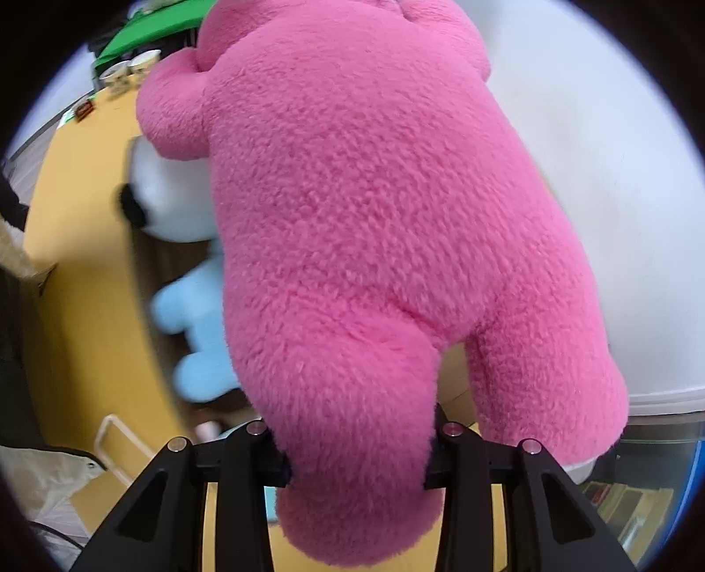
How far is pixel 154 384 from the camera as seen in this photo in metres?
0.24

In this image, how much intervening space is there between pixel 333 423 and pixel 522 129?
0.86 metres

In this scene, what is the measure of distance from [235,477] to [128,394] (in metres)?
0.30

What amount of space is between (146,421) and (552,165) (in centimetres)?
97.6

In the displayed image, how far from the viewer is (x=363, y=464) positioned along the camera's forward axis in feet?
0.24

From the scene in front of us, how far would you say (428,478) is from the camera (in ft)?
0.24

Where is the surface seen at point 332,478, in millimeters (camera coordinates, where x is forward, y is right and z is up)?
(76, -7, -57)

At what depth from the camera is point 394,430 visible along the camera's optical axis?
0.250ft

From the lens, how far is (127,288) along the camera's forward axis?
25.4cm

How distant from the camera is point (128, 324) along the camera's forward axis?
0.25 meters

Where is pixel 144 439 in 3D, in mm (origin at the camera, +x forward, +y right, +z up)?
(221, -248, -163)

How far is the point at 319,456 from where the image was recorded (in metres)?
0.07

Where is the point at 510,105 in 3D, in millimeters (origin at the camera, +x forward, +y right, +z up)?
(534, 461, 577)

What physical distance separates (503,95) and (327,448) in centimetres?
92.5

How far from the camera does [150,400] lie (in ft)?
0.78

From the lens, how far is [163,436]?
0.23 meters
